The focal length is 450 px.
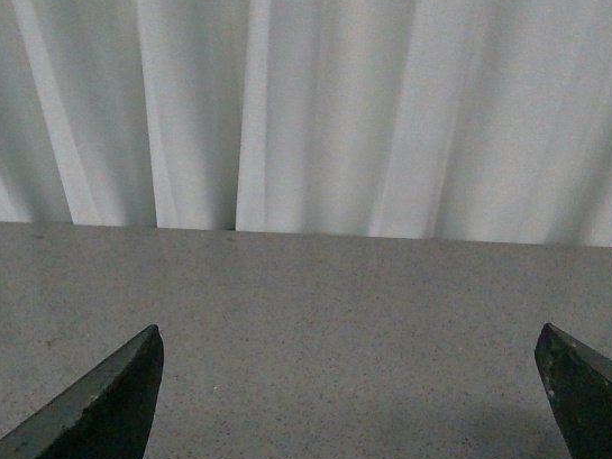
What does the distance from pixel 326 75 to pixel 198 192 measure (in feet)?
0.838

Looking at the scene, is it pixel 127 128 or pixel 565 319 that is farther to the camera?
pixel 127 128

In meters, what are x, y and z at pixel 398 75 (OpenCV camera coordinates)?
(0.120, -0.201, 0.593)

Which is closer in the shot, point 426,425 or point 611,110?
point 426,425

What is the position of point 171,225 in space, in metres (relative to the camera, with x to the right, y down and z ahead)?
(-0.218, -0.007, 0.723)

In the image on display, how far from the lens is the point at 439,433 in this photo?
15.38 inches

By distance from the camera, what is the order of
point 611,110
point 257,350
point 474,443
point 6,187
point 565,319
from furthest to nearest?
point 6,187, point 611,110, point 565,319, point 257,350, point 474,443

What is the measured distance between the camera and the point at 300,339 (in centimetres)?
49.7

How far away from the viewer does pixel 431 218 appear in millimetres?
697

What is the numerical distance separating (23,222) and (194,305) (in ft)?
1.295

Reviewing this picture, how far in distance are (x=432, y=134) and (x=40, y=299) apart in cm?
55.3

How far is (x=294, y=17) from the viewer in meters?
0.550

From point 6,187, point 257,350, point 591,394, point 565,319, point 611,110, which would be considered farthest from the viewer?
point 6,187

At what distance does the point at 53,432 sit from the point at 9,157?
2.462 feet

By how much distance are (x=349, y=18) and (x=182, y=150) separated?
0.936ft

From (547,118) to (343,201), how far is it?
299 millimetres

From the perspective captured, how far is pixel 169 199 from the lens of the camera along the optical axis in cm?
69.2

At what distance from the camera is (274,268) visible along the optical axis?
0.626m

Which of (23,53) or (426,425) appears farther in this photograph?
(23,53)

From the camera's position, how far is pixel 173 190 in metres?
0.682

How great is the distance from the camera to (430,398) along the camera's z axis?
1.399ft

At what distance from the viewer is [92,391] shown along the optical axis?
0.244ft

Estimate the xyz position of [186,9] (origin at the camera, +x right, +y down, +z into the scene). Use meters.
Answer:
(-0.146, -0.270, 0.556)
